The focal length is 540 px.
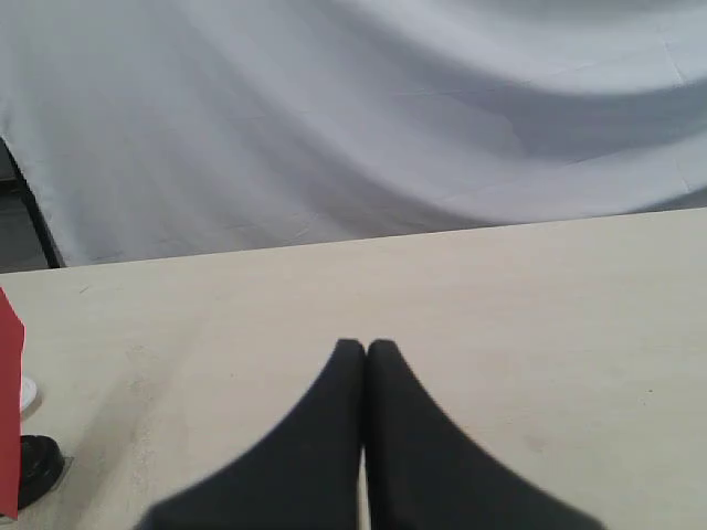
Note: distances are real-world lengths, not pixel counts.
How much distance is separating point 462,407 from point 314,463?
0.382 m

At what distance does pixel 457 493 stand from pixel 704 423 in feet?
1.357

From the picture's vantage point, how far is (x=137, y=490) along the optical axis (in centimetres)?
38.9

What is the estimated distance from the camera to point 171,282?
691mm

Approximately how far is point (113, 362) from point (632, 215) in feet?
2.109

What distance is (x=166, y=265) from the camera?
73.8cm

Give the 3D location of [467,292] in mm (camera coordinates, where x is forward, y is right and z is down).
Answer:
(587, 125, 53)

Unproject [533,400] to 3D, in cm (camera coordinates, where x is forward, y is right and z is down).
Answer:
(42.6, 14.1, 12.2)

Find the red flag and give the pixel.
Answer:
[9, 410]

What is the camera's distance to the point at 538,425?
15.82 inches

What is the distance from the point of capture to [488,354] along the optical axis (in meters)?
0.485

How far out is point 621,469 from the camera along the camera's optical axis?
35.9 cm

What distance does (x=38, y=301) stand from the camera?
0.680 m

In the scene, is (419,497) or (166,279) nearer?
(419,497)

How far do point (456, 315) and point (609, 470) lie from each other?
21.3 cm

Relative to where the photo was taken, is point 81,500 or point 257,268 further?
point 257,268

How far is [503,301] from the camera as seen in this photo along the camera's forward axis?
561 mm
